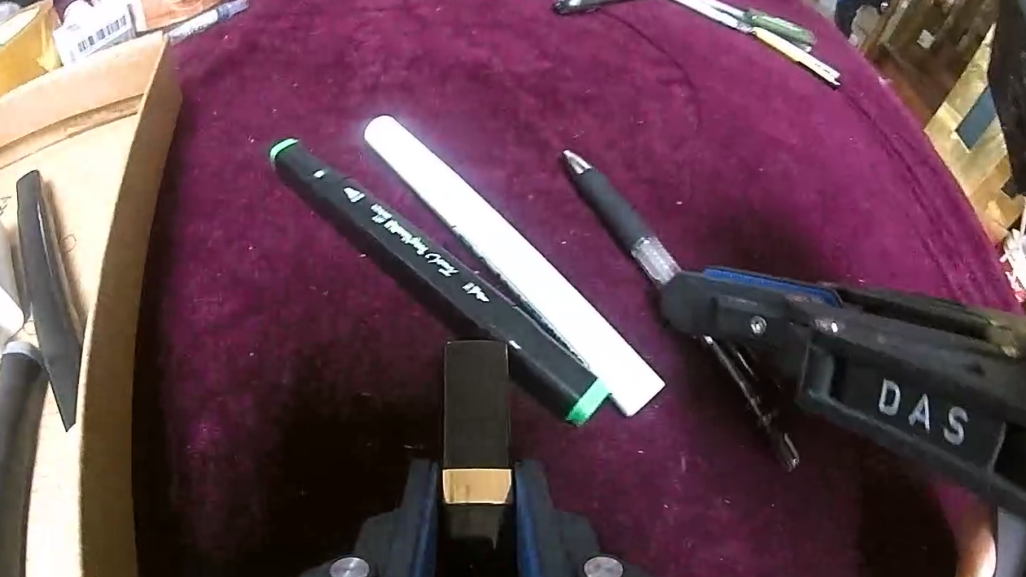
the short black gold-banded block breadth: 1.6cm
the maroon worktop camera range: 23.3cm
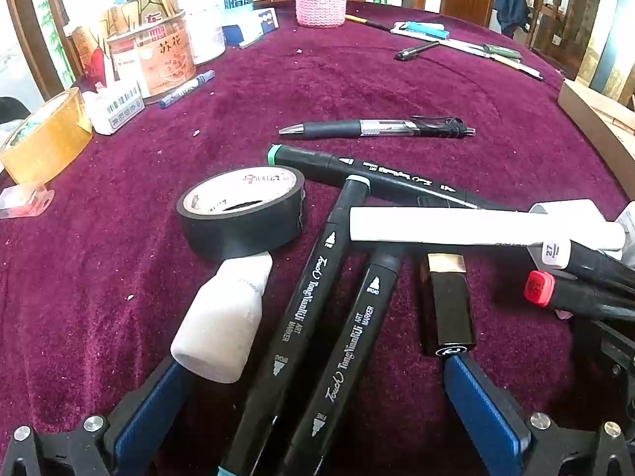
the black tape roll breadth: 5.0cm
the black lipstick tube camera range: 10.5cm
